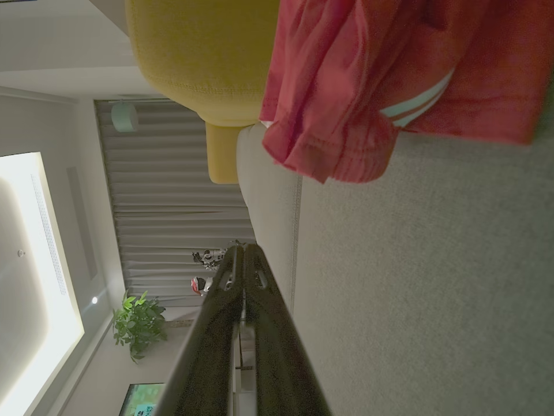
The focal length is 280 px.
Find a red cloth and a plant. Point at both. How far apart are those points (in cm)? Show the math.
Red cloth: pixel (365, 51), depth ~ 9.9 cm
Plant: pixel (137, 318), depth ~ 352.6 cm
Offset in the image plane ~ 176.5 cm
Depth offset = 352.6 - 9.9 = 342.7 cm
Total distance = sqrt(offset in the image plane**2 + depth offset**2) = sqrt(176.5**2 + 342.7**2) = 385.5 cm
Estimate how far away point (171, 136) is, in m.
3.687
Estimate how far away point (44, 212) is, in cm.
298.5
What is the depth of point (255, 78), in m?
0.515
